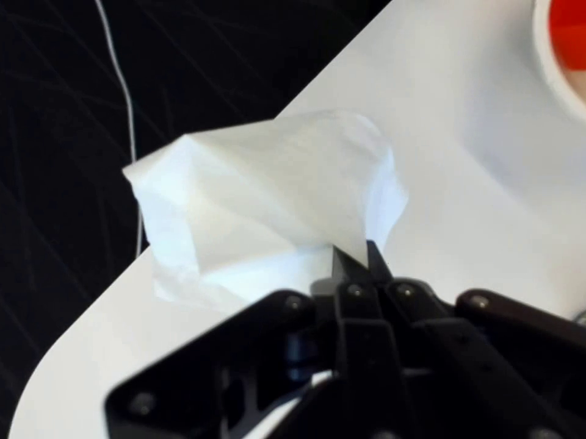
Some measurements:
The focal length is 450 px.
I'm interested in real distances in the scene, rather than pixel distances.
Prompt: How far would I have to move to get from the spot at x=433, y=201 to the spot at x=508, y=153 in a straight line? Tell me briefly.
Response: Best guess: 61 mm.

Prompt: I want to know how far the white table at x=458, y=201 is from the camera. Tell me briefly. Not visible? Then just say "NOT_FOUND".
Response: 326 mm.

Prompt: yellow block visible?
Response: no

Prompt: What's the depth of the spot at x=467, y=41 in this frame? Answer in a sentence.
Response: It's 334 mm away.

